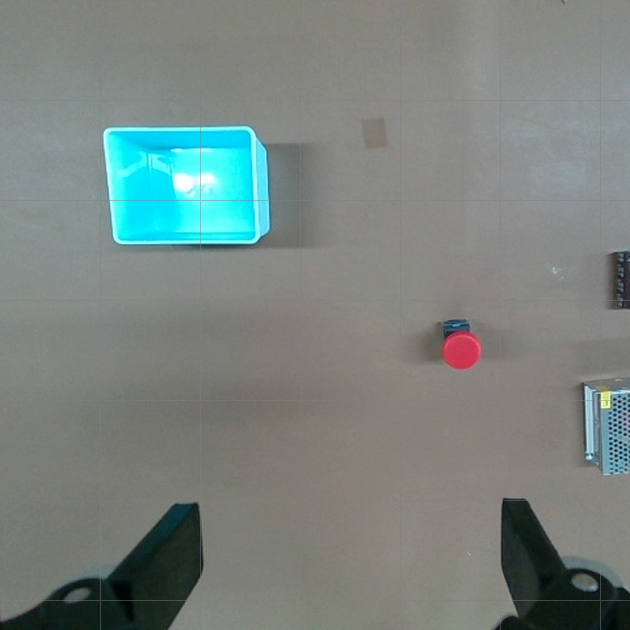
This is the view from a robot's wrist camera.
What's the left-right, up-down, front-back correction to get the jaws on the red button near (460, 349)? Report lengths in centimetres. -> right by 8.3, up by 0.3, forward by 34.3
